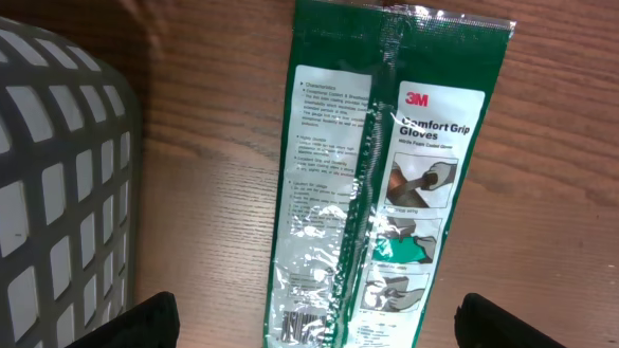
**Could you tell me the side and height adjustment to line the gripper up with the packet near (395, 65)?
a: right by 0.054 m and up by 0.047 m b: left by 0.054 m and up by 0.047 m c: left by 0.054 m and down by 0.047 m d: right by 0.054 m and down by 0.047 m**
a

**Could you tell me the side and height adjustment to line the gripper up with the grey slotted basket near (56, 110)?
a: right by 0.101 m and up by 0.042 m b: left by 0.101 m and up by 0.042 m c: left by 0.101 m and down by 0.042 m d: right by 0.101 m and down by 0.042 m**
b

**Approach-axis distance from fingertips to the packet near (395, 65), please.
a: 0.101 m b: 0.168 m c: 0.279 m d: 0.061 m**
b

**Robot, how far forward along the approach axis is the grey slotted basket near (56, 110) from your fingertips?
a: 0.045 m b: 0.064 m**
b

